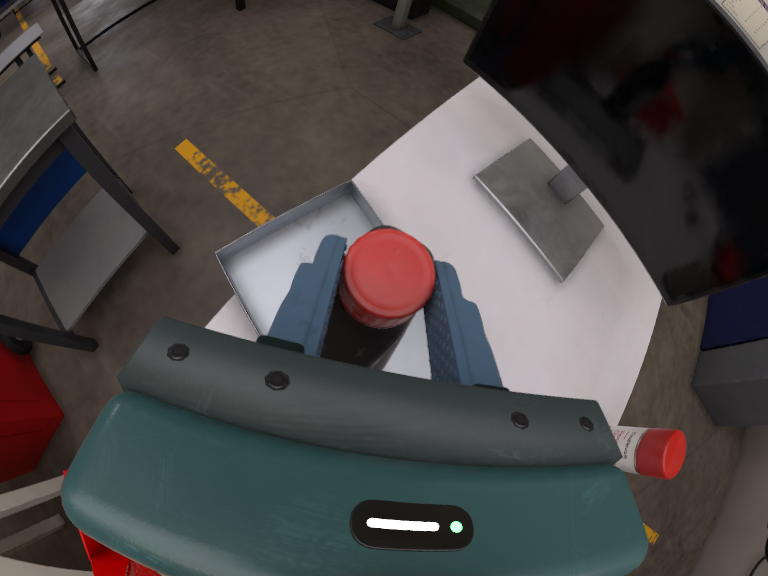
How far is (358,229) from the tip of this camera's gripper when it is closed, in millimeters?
298

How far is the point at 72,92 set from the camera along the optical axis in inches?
45.93

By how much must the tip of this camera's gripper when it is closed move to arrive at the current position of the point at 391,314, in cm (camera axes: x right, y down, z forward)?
(0.2, 2.0, -2.4)

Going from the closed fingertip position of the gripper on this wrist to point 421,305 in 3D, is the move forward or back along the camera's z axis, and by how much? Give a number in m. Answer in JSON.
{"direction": "back", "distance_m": 0.021}

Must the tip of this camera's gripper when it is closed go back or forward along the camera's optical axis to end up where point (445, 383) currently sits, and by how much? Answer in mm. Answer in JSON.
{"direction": "back", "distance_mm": 84}

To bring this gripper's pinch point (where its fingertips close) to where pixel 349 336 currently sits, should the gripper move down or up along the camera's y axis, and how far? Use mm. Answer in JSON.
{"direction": "down", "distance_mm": 33}

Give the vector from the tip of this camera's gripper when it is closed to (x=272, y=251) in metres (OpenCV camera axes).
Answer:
(-0.144, -0.037, 0.259)

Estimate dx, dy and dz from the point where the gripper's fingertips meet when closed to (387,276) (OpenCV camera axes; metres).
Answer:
(0.000, 0.005, -0.020)

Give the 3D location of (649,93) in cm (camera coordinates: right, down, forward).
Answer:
(30.6, -22.4, 25.1)

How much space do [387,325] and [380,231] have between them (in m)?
0.040

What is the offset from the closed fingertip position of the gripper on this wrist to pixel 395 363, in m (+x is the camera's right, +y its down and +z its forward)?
(0.013, 0.103, 0.252)

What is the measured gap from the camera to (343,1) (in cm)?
167.7

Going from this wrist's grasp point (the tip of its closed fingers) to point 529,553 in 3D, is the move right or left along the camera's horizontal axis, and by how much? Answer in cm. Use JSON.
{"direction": "right", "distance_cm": 2.2}

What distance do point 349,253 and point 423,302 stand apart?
1.39 inches

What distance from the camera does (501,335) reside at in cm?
44.3

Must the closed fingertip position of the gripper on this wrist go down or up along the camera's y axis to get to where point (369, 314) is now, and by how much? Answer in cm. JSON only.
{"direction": "down", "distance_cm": 2.0}

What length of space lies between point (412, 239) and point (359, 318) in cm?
4.0

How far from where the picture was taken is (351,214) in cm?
44.4

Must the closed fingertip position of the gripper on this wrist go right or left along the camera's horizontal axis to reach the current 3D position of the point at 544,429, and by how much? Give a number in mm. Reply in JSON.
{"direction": "right", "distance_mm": 34}

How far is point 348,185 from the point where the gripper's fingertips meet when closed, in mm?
307
